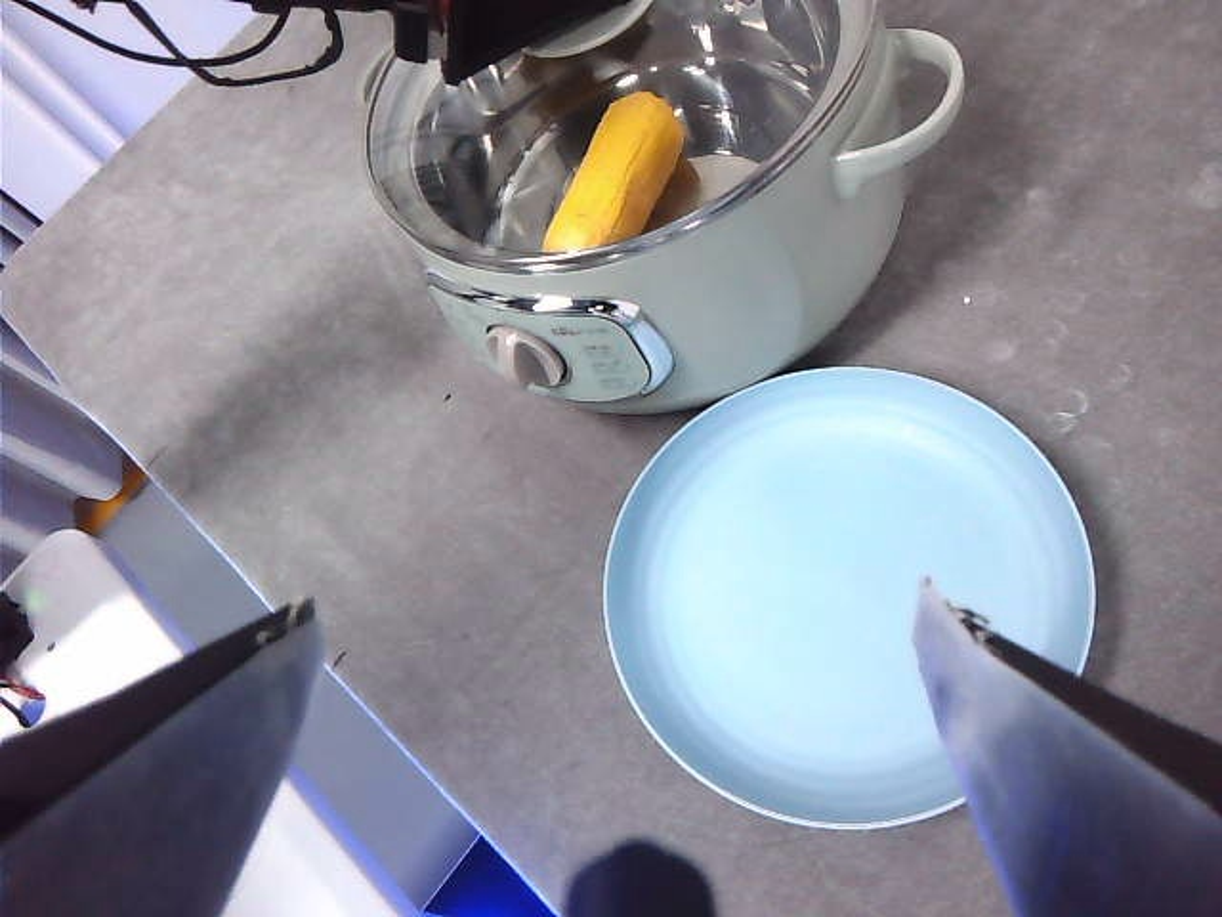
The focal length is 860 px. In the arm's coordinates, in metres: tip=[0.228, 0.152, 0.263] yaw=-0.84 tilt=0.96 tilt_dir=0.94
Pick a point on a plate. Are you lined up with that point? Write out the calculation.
Plate: at (778, 535)
Spot straight below the gripper: (797, 848)
Error right in the image: about 0.005 m (measured in the arm's xy plane; from this camera angle, the point appears left of the landing spot)
Error up in the image: about 0.130 m
Image right, in the arm's axes = (cos(yaw), sin(yaw)) = (cos(-0.84), sin(-0.84)) = (0.667, -0.745)
Image up, in the arm's axes = (-sin(yaw), cos(yaw)) = (0.745, 0.667)
Move = error right * image right + error up * image up = 0.005 * (0.667, -0.745) + 0.130 * (0.745, 0.667) = (0.100, 0.083) m
Target = tip + move = (0.228, 0.152) + (0.100, 0.083) = (0.328, 0.235) m
Distance to move = sqrt(0.100^2 + 0.083^2) = 0.130 m
Lined up (within 0.02 m)? 0.130 >= 0.02, so no
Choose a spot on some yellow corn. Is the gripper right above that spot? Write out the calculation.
Yellow corn: at (631, 161)
Spot straight below the gripper: (797, 848)
Error right in the image: about -0.041 m
Error up in the image: about 0.299 m
Image right, in the arm's axes = (cos(yaw), sin(yaw)) = (cos(-0.84), sin(-0.84)) = (0.667, -0.745)
Image up, in the arm's axes = (-sin(yaw), cos(yaw)) = (0.745, 0.667)
Move = error right * image right + error up * image up = -0.041 * (0.667, -0.745) + 0.299 * (0.745, 0.667) = (0.195, 0.230) m
Target = tip + move = (0.228, 0.152) + (0.195, 0.230) = (0.423, 0.382) m
Distance to move = sqrt(0.195^2 + 0.230^2) = 0.302 m
Lined up (within 0.02 m)? 0.302 >= 0.02, so no
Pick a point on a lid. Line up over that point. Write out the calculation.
Lid: at (472, 161)
Spot straight below the gripper: (797, 848)
Error right in the image: about -0.130 m
Error up in the image: about 0.329 m
Image right, in the arm's axes = (cos(yaw), sin(yaw)) = (cos(-0.84), sin(-0.84)) = (0.667, -0.745)
Image up, in the arm's axes = (-sin(yaw), cos(yaw)) = (0.745, 0.667)
Move = error right * image right + error up * image up = -0.130 * (0.667, -0.745) + 0.329 * (0.745, 0.667) = (0.158, 0.316) m
Target = tip + move = (0.228, 0.152) + (0.158, 0.316) = (0.386, 0.468) m
Distance to move = sqrt(0.158^2 + 0.316^2) = 0.353 m
Lined up to begin with (within 0.02 m)? 0.353 >= 0.02, so no
